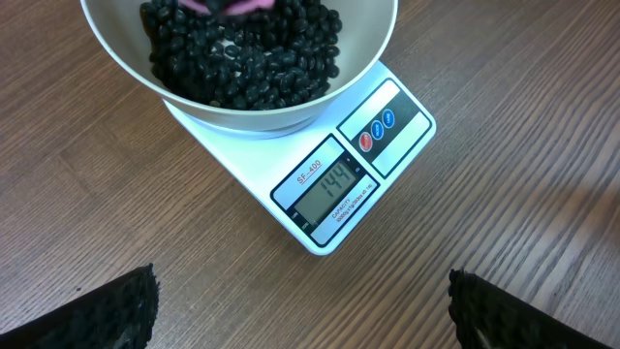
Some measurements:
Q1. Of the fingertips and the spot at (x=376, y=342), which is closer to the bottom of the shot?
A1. the spot at (x=376, y=342)

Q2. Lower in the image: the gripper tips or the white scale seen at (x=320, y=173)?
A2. the gripper tips

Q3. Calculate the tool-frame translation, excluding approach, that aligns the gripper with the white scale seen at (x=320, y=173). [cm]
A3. right by 0.7 centimeters, then down by 3.0 centimeters

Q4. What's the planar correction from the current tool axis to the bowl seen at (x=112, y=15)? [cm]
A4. left by 10.7 centimeters, then up by 7.6 centimeters

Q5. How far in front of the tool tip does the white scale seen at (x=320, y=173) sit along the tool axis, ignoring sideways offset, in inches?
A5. 5.6 inches

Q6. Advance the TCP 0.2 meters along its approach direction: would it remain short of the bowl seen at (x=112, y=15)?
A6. no

